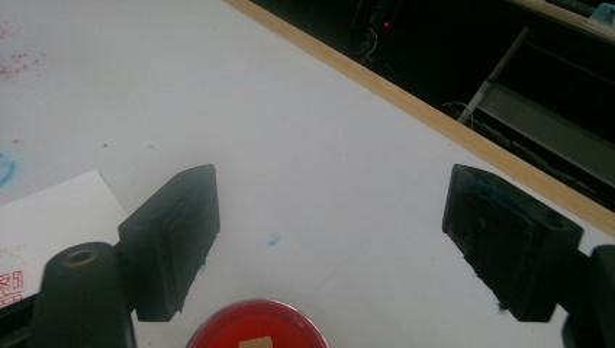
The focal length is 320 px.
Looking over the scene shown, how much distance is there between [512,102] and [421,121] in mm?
1265

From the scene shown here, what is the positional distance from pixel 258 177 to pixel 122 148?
11.2 cm

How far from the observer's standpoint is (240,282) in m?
0.199

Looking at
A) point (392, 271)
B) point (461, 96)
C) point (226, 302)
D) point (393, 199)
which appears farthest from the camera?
point (461, 96)

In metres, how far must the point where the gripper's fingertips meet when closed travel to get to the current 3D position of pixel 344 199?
0.162

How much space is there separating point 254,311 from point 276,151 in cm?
15.5

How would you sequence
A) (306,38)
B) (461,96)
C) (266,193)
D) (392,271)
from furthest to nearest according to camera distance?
(461,96), (306,38), (266,193), (392,271)

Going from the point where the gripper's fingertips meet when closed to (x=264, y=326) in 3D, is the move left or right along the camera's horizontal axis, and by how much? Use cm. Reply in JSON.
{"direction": "left", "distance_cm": 3.2}

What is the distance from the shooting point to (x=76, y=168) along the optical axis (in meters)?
0.230

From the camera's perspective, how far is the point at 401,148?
1.136ft

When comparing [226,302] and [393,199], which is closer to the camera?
[226,302]

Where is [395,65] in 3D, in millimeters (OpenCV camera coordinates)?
(496, -606, 1769)

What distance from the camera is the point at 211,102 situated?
32.5 centimetres

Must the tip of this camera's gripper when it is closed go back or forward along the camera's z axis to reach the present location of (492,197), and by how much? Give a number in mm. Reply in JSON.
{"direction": "back", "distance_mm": 35}

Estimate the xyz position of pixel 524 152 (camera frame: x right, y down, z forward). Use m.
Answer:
(0.978, -0.093, 1.408)

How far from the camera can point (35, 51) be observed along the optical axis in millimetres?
316

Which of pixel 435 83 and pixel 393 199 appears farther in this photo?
pixel 435 83

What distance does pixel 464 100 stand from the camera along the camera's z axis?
5.094 ft

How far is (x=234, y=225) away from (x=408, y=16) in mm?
1741

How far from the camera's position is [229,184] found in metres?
0.253

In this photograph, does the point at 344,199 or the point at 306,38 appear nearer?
the point at 344,199

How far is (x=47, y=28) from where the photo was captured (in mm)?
350

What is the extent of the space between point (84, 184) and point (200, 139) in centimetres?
9.5

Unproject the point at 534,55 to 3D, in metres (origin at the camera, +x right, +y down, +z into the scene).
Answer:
(0.933, -0.484, 1.282)

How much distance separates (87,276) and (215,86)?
320 mm

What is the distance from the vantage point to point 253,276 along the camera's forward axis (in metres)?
0.204

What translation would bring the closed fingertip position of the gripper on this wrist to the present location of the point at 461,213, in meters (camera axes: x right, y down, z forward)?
(0.035, 0.005, -0.024)
